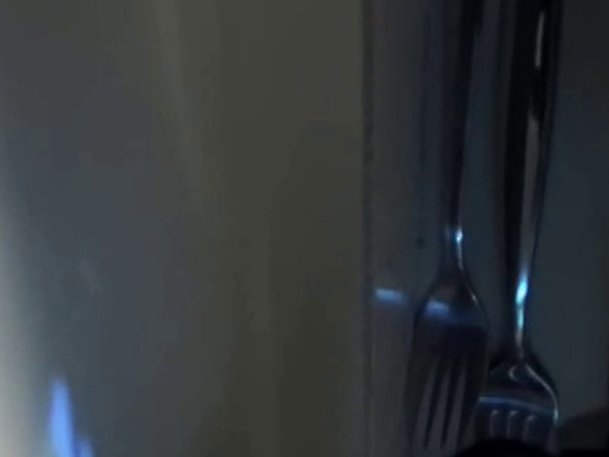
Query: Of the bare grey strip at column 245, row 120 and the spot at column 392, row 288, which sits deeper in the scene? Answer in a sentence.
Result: Of the bare grey strip at column 245, row 120 and the spot at column 392, row 288, the more distant from the viewpoint is the spot at column 392, row 288.
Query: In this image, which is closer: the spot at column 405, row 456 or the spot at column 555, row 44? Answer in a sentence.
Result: The nearer to the camera, of the spot at column 405, row 456 and the spot at column 555, row 44, is the spot at column 555, row 44.
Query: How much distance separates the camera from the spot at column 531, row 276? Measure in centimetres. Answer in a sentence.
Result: In camera coordinates, the spot at column 531, row 276 has a depth of 25.5 cm.
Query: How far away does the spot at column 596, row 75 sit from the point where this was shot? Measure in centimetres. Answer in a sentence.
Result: Judging by eye, the spot at column 596, row 75 is 22.4 cm from the camera.
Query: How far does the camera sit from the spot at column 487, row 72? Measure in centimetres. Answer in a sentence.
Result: Along the camera's viewing axis, the spot at column 487, row 72 is 23.8 cm out.
